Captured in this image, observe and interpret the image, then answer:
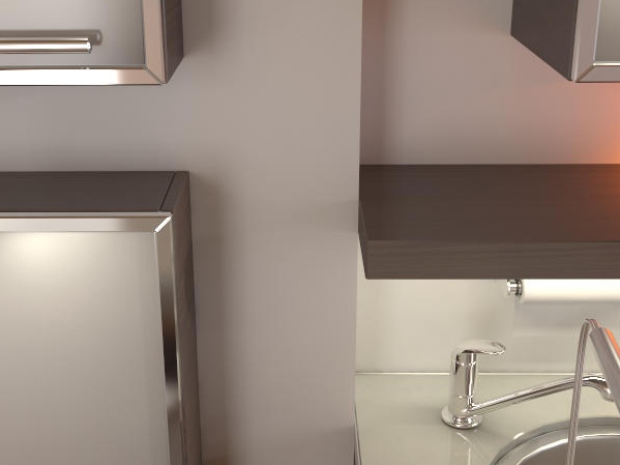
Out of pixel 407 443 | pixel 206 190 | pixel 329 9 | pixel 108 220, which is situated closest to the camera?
pixel 108 220

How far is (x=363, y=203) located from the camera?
3.97 ft

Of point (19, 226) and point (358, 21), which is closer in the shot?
point (19, 226)

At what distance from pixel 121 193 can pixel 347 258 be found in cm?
32

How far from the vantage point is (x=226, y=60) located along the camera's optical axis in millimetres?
1156

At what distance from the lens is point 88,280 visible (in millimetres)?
1093

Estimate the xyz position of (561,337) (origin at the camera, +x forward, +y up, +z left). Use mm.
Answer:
(1476, -165, -398)

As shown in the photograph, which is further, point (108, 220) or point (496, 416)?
point (496, 416)

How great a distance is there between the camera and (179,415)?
45.5 inches

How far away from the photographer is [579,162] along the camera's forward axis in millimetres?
1368

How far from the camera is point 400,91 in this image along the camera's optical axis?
133cm

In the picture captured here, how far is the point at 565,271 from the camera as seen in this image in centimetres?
110

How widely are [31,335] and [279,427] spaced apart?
16.2 inches

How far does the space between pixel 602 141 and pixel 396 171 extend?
0.31m

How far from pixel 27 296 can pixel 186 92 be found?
1.06ft

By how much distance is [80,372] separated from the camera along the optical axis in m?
1.14

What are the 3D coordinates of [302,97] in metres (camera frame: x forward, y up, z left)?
(1.18, 0.17, 0.01)

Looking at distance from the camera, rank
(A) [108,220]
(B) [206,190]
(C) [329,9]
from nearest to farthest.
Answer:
1. (A) [108,220]
2. (C) [329,9]
3. (B) [206,190]

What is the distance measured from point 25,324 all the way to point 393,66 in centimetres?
62

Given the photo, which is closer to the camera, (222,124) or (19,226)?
(19,226)

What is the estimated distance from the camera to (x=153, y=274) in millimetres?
1090

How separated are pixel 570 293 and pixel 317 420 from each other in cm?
41

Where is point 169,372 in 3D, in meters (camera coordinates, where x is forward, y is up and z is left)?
(1.13, -0.17, 0.17)
